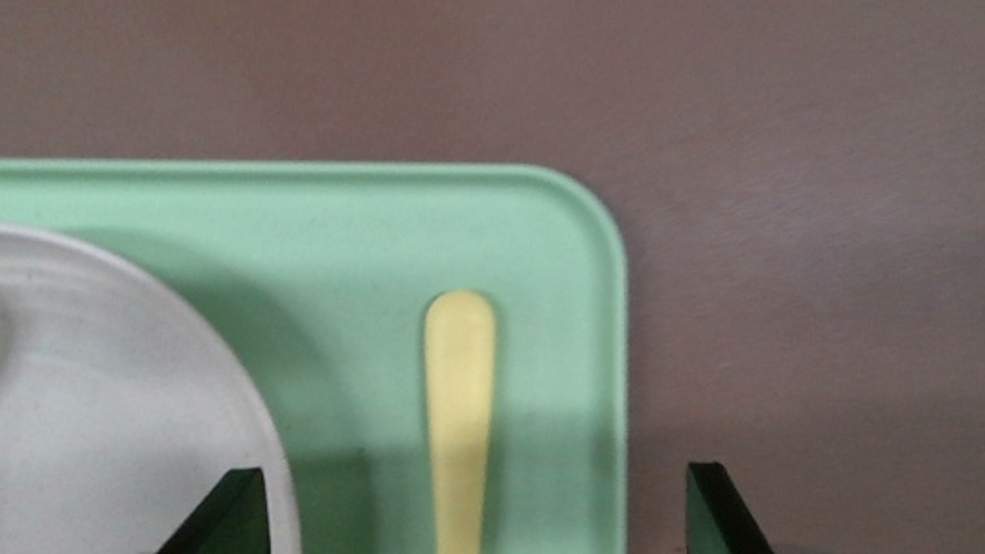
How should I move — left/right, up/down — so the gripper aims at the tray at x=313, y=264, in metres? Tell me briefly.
Adjust 0.058 m to the left and 0.037 m up.

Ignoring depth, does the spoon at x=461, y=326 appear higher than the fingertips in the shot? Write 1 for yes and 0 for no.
1.

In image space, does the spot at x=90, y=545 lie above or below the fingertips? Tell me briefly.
In the 2D image, the spot at x=90, y=545 is below the fingertips.

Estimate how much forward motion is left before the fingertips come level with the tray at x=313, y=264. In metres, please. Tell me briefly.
Roughly 0.076 m.

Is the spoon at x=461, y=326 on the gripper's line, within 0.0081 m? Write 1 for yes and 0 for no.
0

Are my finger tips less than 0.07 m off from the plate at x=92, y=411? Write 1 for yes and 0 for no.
0

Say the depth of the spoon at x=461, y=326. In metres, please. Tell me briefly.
Roughly 0.231 m.

